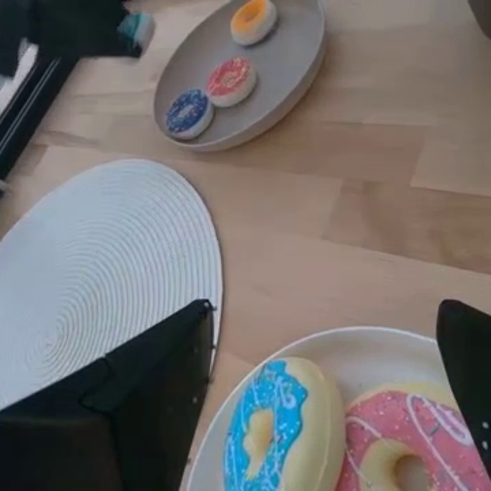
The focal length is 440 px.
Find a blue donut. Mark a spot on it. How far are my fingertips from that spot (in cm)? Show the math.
Where the fingertips would meet: pixel (338, 320), depth ≈ 10.9 cm
Blue donut: pixel (188, 108), depth ≈ 41.3 cm
Ahead = object depth - fingertip depth = 41.3 - 10.9 = 30.4 cm
Right of the fingertips ≈ -11.1 cm
Down from the fingertips ≈ -14.7 cm
Straight-line distance = √(ahead² + right² + down²) = √(30.4² + (-11.1)² + (-14.7)²) = 35.5 cm
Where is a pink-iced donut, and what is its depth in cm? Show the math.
Pixel: (233, 75)
Edges: (208, 93), (254, 70)
Size in pixels = √((254 - 208)² + (93 - 70)²) = 51 px
Actual size ≈ 4.7 cm
Depth = focal length × actual size / size in pixels = 440 × 4.7 / 51 = 40.5 cm
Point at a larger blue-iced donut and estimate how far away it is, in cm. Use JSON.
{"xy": [285, 437], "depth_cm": 19.6}
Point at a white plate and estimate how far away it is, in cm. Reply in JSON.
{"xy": [370, 356], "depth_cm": 23.8}
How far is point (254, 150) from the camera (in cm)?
37.2
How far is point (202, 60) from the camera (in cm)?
44.8
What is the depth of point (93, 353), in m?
0.357
